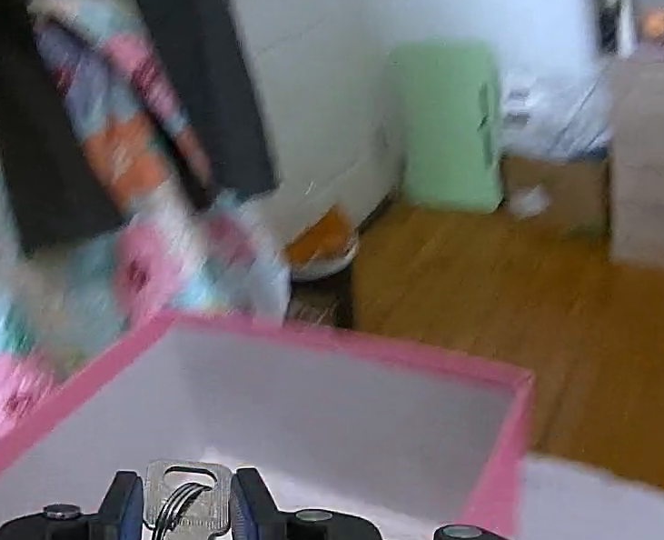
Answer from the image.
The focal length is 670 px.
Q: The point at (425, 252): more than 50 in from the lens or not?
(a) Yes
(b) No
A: (a)
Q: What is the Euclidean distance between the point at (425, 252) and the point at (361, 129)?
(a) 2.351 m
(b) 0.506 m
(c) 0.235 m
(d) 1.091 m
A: (b)
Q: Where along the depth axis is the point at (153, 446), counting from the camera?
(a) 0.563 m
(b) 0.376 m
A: (b)
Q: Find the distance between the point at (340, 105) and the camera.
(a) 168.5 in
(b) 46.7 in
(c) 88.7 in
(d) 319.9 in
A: (c)
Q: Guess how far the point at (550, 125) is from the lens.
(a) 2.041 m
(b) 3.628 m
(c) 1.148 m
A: (a)
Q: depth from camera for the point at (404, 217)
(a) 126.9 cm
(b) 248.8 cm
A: (b)
